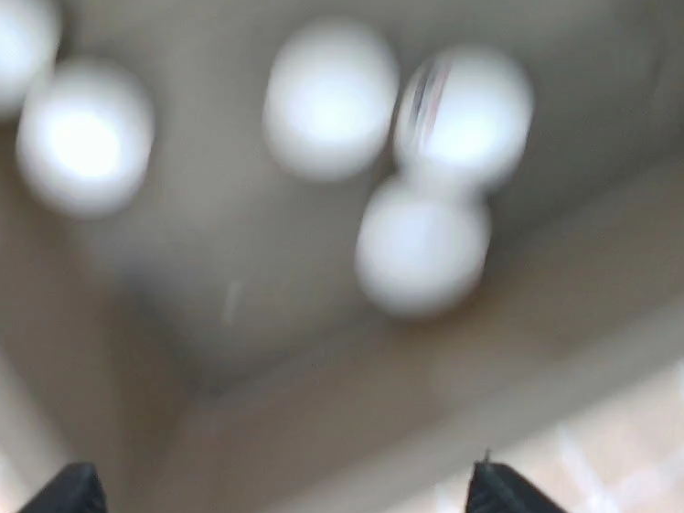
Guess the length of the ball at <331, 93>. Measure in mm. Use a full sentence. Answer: Along its longest axis, the ball at <331, 93> measures 54mm.
